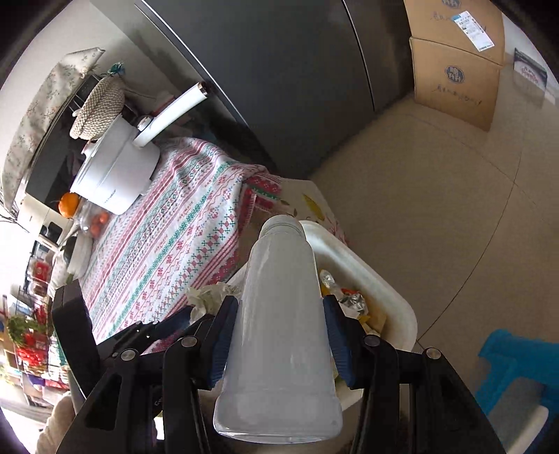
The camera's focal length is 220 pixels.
For this image, determine the depth of pixel (230, 370). ~75 millimeters
Camera-to-pixel (145, 243) range? ~345 millimeters
Check whether the distance from the camera to pixel (437, 225) exceeds 970 millimeters. Write 1 for yes and 0 for no. 0
Compared with pixel (140, 90), is pixel (350, 409) farther from the camera? Write 1 for yes and 0 for no. 0
Is it pixel (340, 81) or pixel (121, 182) that's farther from the camera? pixel (340, 81)
Measure pixel (437, 225) to pixel (145, 243), straight line. ~647 millimeters
